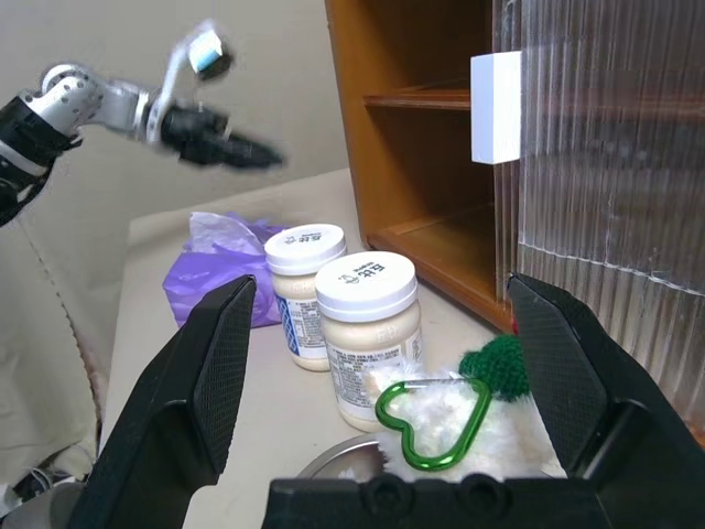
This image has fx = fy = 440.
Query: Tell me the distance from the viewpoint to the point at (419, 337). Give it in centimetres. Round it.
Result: Along the camera's viewing axis, the point at (419, 337) is 25 centimetres out.
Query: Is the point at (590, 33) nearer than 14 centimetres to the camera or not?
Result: No.
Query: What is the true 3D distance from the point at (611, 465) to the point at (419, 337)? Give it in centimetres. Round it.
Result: The actual distance between the point at (611, 465) and the point at (419, 337) is close to 18 centimetres.
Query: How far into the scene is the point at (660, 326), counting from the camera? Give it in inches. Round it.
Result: Along the camera's viewing axis, the point at (660, 326) is 8 inches out.
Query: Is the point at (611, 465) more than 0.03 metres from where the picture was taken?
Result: Yes.
